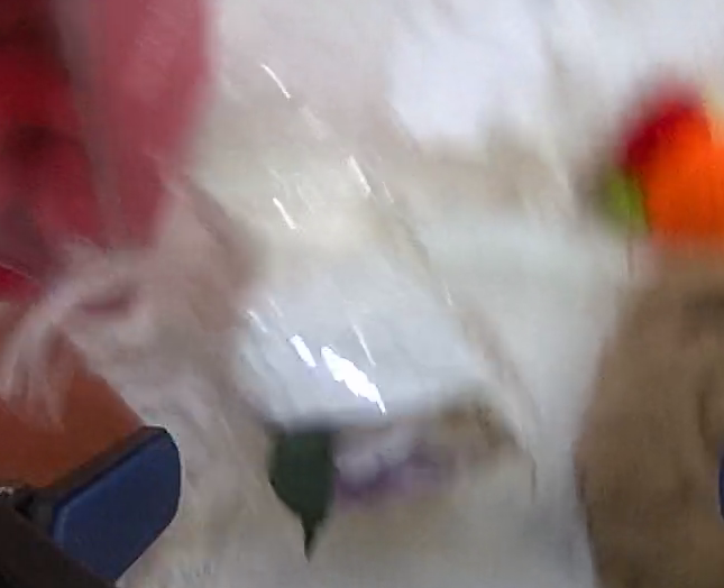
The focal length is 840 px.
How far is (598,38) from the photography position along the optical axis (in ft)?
0.88

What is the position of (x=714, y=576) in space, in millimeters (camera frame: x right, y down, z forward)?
(77, 65, 170)

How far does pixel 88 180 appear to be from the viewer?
0.21 meters

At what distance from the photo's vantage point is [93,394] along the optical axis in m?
0.18

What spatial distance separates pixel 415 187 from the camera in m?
0.28

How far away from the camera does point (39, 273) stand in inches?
9.05

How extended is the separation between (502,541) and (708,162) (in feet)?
0.43

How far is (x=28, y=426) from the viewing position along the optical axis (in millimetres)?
173

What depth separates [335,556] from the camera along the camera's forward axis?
19.2 centimetres

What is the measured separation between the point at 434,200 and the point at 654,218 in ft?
0.23

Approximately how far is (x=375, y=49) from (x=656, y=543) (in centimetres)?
22.4

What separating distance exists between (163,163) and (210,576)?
12.5cm

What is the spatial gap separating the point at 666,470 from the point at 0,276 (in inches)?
7.36

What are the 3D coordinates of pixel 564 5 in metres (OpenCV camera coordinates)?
(0.068, -0.098, 0.269)

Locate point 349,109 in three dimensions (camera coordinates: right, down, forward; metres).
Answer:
(-0.005, -0.066, 0.298)

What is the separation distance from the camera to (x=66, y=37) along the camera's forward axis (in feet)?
0.56

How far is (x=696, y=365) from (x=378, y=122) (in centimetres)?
15.7

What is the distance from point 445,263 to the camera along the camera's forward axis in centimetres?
25.7
